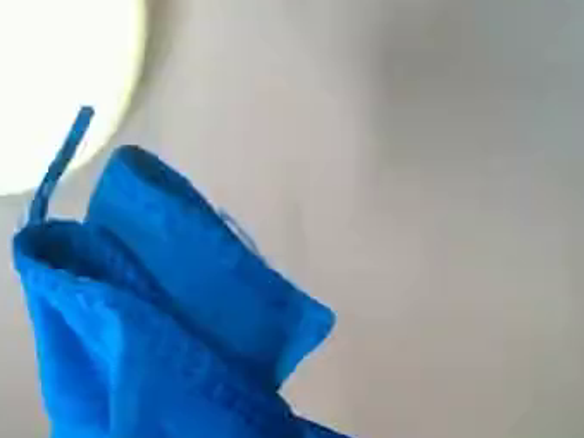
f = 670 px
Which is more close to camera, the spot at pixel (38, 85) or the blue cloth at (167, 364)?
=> blue cloth at (167, 364)
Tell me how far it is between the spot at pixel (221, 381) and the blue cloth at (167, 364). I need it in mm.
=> 11
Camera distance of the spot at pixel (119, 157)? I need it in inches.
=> 5.1
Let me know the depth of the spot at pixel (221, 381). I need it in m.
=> 0.115
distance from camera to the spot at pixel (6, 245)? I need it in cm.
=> 30.9
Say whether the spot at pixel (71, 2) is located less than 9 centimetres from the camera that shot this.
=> No.
